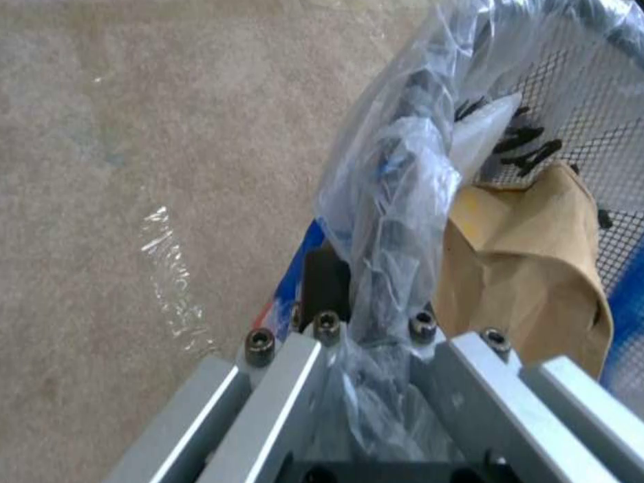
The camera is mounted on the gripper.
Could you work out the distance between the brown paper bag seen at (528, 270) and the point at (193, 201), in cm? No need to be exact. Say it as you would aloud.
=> Forty-three centimetres.
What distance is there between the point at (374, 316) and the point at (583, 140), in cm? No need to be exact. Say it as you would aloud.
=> Fourteen centimetres.
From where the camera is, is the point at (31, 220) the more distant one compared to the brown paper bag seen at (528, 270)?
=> Yes.
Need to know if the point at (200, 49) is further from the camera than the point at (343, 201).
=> Yes.
